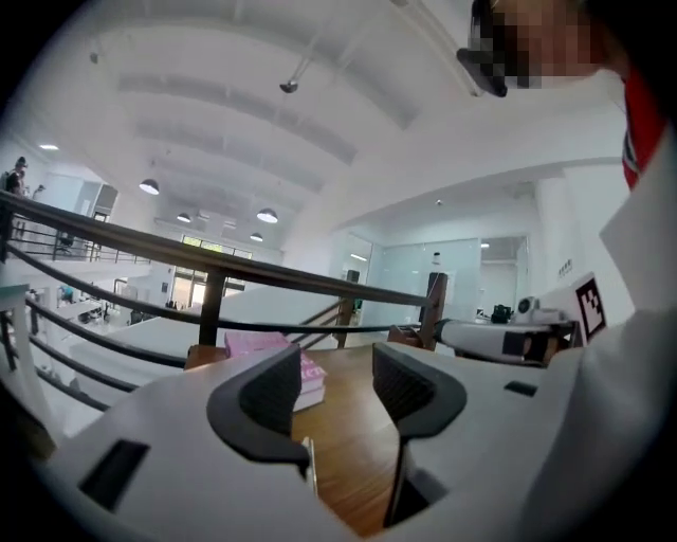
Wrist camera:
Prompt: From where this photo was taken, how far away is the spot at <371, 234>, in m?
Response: The spot at <371, 234> sits about 4.276 metres away.

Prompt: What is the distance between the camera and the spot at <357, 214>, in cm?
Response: Roughly 281.9 centimetres from the viewpoint.

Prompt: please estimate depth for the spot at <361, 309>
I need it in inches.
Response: About 186.6 inches from the camera.

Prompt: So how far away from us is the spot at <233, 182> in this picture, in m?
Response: 3.964 metres, roughly.

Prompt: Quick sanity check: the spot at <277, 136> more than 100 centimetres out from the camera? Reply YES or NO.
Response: YES.

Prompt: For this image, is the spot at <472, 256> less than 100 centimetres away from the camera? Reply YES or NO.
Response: NO.

